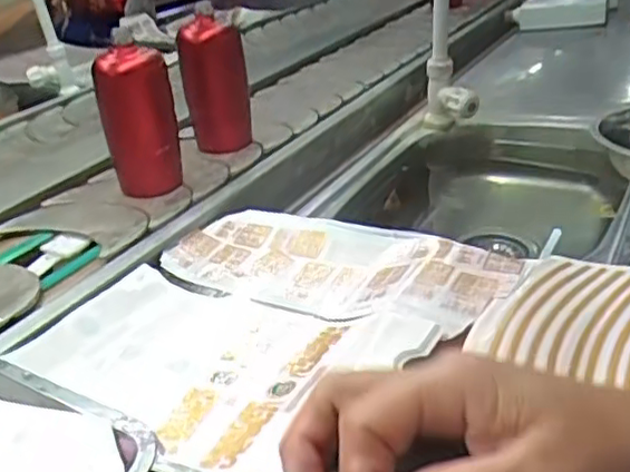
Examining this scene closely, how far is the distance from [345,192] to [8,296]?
488 mm

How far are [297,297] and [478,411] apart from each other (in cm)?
41.3

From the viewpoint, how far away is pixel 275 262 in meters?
0.70

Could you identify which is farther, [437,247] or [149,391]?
[437,247]

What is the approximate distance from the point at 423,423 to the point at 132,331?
428 millimetres

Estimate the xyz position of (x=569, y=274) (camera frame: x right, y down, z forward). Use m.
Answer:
(0.211, 0.032, 0.598)

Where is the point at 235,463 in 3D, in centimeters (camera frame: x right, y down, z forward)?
(-5.0, 14.3, 44.8)

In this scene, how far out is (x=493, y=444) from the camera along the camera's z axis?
0.763ft

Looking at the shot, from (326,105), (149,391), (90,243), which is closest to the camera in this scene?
(149,391)

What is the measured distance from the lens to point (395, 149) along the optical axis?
0.99m

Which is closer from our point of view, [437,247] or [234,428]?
[234,428]

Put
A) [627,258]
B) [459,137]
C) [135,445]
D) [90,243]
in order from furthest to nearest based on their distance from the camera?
1. [459,137]
2. [90,243]
3. [627,258]
4. [135,445]

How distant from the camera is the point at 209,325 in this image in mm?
625

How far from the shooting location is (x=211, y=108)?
980 mm

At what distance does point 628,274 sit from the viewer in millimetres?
597

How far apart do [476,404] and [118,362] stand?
0.41 meters

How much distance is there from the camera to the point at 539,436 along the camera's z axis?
0.726ft

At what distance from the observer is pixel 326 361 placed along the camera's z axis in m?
0.53

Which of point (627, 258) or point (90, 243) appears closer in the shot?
point (627, 258)

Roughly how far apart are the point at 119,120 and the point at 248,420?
47.7 cm

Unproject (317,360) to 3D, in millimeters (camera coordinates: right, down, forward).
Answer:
(2, 94, 539)

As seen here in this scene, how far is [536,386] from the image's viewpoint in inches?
9.28

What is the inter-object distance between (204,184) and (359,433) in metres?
0.68
